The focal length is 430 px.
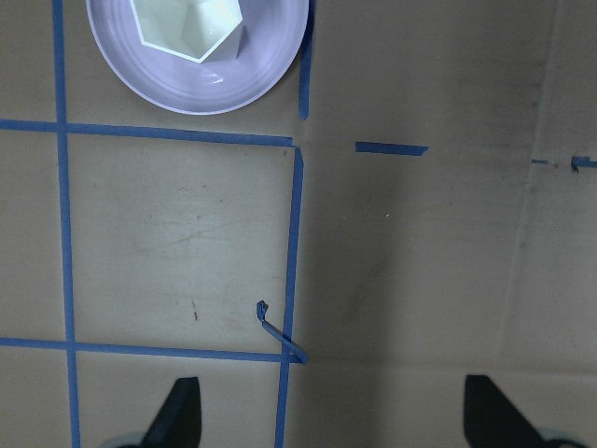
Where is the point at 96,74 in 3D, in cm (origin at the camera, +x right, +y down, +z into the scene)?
(-20.1, -14.6, 42.1)

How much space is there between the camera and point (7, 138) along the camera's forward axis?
1.422 ft

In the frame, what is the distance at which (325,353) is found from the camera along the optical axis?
48.7 centimetres

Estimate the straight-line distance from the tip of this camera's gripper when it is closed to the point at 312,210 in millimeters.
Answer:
300

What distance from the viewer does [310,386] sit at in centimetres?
49.6

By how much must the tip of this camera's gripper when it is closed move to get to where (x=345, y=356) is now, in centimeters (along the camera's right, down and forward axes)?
(3.7, 9.2, 32.8)

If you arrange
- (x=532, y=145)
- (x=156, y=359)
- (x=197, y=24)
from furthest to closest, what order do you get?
(x=156, y=359) > (x=532, y=145) > (x=197, y=24)

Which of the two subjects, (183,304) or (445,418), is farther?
(445,418)

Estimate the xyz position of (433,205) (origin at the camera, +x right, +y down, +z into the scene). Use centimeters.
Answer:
(13.7, -1.8, 45.2)

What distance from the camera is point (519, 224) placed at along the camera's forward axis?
0.457 m

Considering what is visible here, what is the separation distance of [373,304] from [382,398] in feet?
0.382

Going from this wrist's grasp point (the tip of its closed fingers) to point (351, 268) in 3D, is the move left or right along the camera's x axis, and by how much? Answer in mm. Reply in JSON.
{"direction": "right", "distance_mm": 41}

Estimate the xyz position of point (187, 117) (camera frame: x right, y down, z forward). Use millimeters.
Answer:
(-115, -106, 431)

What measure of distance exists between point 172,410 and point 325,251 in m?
0.347

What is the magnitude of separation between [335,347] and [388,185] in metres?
0.191

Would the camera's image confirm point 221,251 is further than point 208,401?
No

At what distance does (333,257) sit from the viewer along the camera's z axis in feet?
1.520

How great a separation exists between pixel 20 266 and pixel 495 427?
0.494 meters

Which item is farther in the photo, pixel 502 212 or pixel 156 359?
pixel 156 359

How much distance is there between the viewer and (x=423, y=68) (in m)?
0.422

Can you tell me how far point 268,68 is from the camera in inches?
16.10

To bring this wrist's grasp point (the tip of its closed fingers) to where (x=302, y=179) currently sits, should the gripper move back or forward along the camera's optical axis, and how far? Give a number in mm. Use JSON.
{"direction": "forward", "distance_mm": 285}

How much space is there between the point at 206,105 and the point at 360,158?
16.0cm

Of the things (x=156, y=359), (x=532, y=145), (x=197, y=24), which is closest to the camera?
(x=197, y=24)

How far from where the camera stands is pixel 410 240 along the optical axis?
0.460 metres

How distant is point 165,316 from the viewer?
0.476m

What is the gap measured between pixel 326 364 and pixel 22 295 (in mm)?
343
